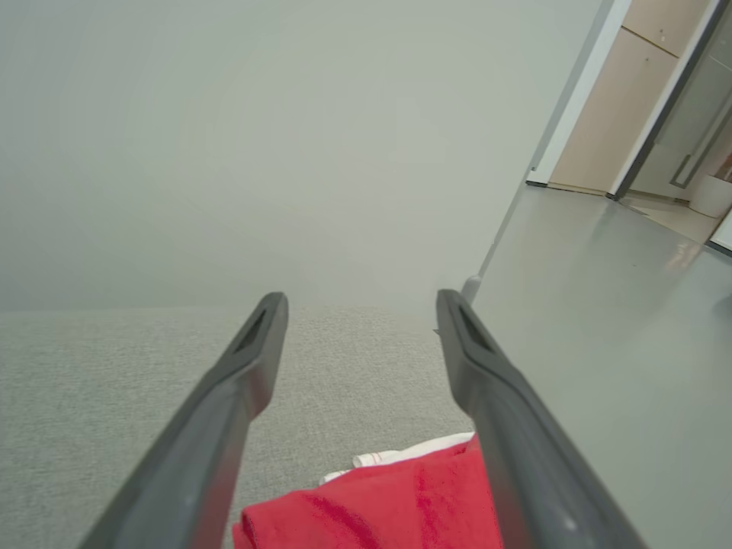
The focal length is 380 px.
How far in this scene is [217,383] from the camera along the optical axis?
7.4 centimetres

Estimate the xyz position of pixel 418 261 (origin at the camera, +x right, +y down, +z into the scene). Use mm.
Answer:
(112, -28, 802)

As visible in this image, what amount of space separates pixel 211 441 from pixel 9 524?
0.682 ft

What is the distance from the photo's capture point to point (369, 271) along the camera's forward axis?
29.86 inches

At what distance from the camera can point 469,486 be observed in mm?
227

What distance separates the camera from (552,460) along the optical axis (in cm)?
6.2

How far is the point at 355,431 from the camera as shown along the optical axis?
11.04 inches

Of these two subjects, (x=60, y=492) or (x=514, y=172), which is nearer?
(x=60, y=492)

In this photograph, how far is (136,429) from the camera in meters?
0.233

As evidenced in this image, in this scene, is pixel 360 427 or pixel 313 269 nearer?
pixel 360 427

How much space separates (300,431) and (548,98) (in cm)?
73.9

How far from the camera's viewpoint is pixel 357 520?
0.158 m

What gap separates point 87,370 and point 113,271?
0.359 metres

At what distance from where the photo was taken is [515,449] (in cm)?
6.6

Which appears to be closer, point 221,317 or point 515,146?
point 221,317

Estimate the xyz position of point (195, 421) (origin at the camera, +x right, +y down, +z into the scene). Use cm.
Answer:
(-3.0, 2.6, 6.5)

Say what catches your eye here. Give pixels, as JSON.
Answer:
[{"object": "red garment", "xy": [393, 506]}]

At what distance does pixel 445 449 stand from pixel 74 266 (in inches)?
22.55
